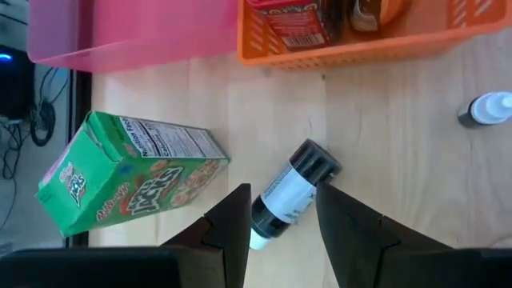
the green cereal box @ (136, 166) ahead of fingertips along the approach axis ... 4.7 cm.
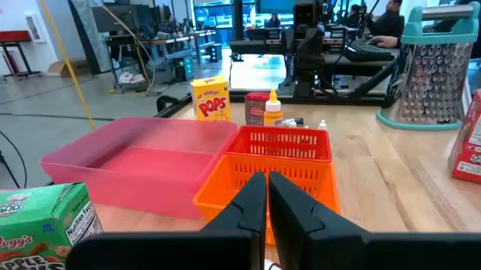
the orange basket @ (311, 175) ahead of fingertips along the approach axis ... 18.9 cm.
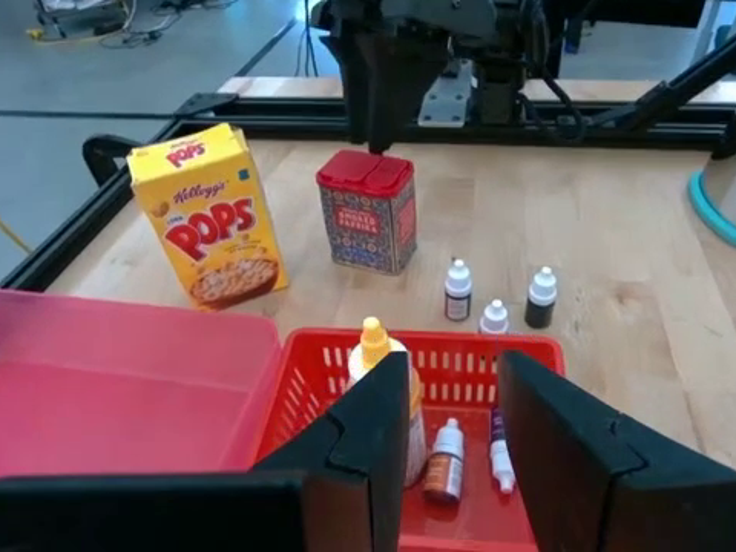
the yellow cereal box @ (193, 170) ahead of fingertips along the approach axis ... 20.9 cm.
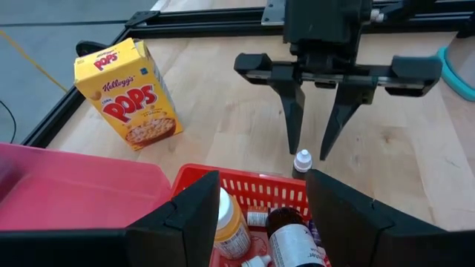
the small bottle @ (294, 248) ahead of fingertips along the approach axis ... 3.7 cm.
